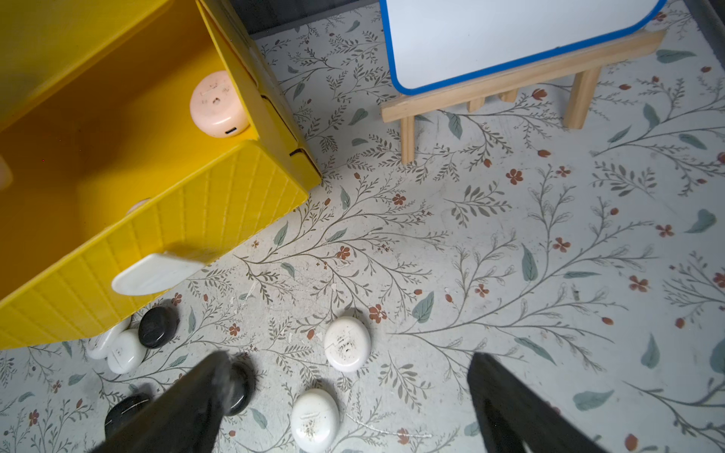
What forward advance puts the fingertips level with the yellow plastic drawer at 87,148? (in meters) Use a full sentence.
The axial distance from the jaws to the yellow plastic drawer at 87,148 is 0.172 meters.
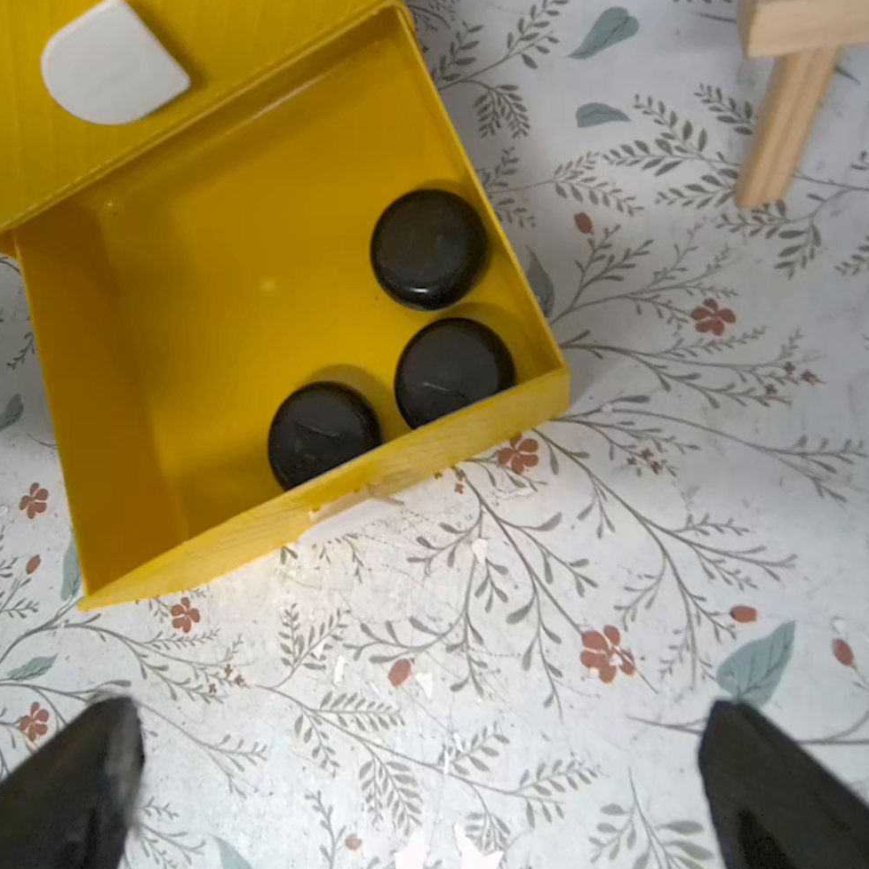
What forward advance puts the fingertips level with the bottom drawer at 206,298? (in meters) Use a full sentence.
The axial distance from the jaws to the bottom drawer at 206,298 is 0.222 meters.
